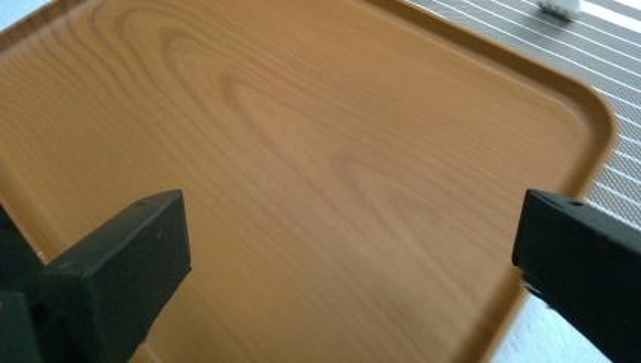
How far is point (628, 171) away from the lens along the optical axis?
0.176 meters

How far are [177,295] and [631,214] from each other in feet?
0.763

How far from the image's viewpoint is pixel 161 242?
0.249ft

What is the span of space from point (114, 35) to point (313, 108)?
17.5 cm

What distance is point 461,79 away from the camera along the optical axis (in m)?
0.205

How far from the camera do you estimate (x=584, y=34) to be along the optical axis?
0.718 ft

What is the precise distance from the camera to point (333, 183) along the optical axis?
181 millimetres

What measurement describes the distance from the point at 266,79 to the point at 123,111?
0.322 ft

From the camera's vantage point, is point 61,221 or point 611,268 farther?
point 61,221

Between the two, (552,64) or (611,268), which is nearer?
(611,268)

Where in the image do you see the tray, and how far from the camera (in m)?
(318, 152), 0.191 m

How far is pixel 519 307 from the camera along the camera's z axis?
140 millimetres

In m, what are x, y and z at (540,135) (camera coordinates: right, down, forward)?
(0.125, -0.027, 0.185)

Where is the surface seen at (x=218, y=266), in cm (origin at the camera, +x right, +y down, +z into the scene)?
(-5.1, 4.3, 16.6)

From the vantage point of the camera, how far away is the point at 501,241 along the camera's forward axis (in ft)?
0.528

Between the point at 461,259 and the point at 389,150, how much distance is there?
69mm

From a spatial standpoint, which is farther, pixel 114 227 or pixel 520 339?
pixel 520 339

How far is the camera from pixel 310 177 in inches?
7.23
